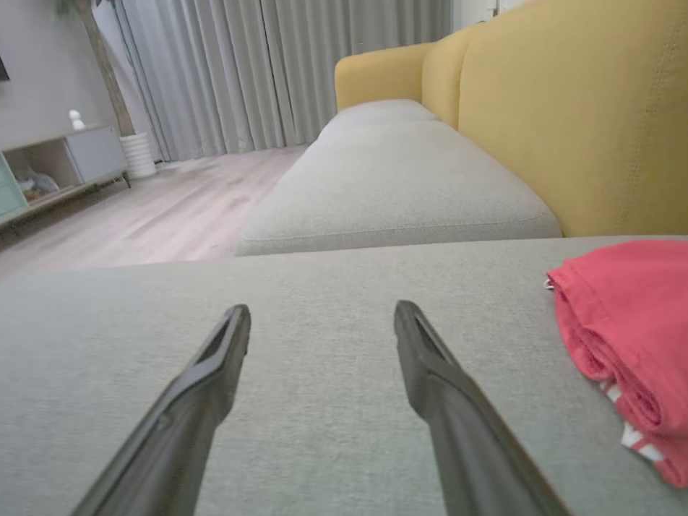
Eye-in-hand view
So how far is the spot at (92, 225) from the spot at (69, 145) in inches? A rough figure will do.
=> My estimate is 26 inches.
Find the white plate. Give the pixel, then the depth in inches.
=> No white plate in view, so I can't say.
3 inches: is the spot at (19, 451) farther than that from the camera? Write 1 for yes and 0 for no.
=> 1
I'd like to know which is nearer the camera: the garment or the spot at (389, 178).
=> the garment
